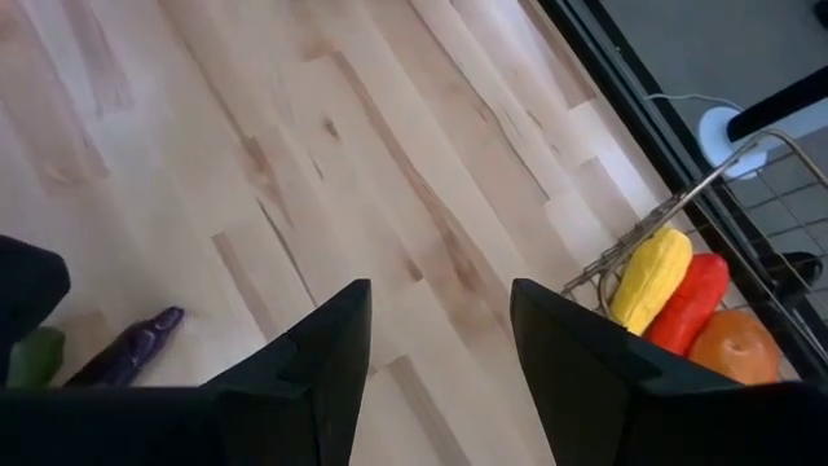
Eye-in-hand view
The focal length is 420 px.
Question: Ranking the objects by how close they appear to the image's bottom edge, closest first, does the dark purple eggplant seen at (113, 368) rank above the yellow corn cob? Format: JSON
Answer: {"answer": "yes"}

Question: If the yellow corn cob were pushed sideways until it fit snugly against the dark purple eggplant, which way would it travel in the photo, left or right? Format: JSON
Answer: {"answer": "left"}

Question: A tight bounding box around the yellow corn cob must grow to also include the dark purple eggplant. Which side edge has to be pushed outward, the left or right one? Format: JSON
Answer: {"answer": "left"}

